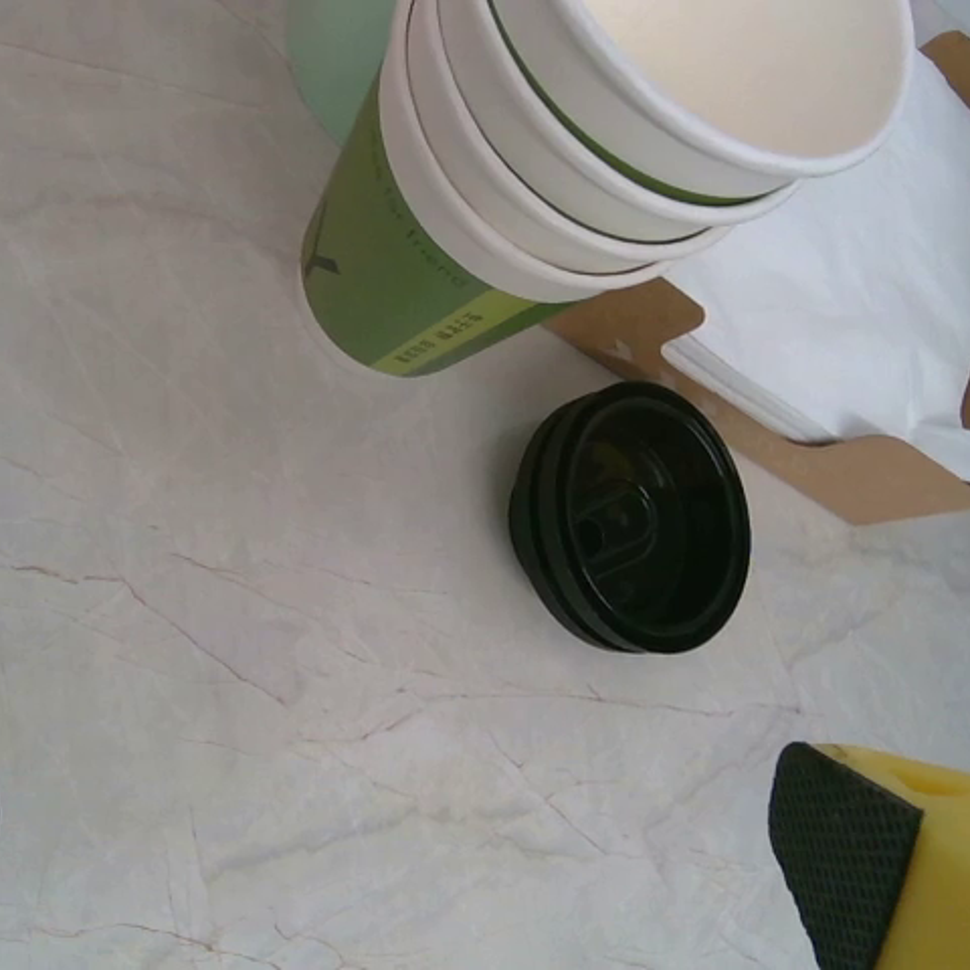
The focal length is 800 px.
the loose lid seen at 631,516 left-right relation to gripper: right
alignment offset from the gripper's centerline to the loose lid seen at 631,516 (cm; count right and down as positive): 8.8, 5.8
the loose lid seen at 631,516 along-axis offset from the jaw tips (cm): 17.5
